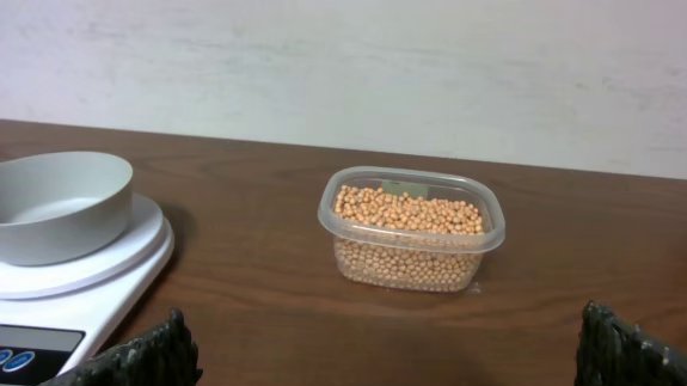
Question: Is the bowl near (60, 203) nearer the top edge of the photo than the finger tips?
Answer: Yes.

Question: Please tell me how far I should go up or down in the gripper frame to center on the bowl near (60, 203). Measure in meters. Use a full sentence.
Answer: For the arm to point straight at the bowl near (60, 203), its up/down shift in gripper coordinates is 0.064 meters down.

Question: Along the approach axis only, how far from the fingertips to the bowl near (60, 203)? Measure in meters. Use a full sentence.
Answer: In the pointing direction, the distance still to close between the jaws and the bowl near (60, 203) is 0.242 meters.

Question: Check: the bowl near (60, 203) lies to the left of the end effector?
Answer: yes

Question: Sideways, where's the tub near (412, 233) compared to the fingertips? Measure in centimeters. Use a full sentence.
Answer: The side-to-side move that centers the gripper on the tub near (412, 233) is 2.5 centimeters to the right.

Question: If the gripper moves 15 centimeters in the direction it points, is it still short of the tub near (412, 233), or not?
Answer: yes

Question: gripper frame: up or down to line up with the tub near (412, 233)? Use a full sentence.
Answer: To aim directly at the tub near (412, 233), the end effector must shift, in its own frame, down.

